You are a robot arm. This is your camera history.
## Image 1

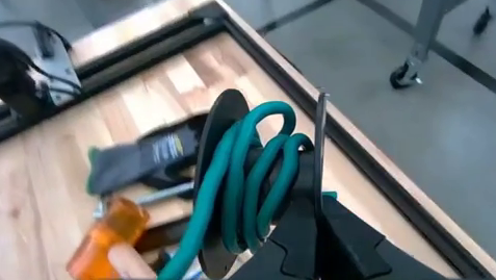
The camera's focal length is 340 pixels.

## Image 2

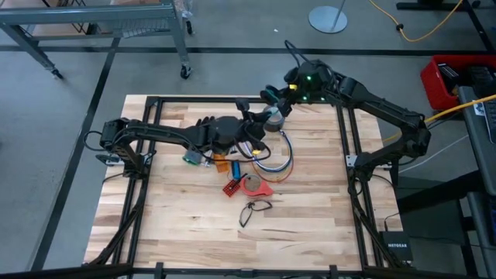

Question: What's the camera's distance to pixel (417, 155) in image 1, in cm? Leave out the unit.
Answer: 134.2

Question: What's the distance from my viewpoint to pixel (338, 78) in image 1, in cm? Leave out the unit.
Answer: 169.5

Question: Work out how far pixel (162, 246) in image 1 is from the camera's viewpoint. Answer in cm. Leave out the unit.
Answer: 43.1

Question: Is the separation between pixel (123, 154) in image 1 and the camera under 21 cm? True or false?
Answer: False

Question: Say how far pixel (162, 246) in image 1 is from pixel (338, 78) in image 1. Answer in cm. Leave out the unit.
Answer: 145.8

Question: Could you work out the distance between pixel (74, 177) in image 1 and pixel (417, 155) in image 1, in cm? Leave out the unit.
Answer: 126.4

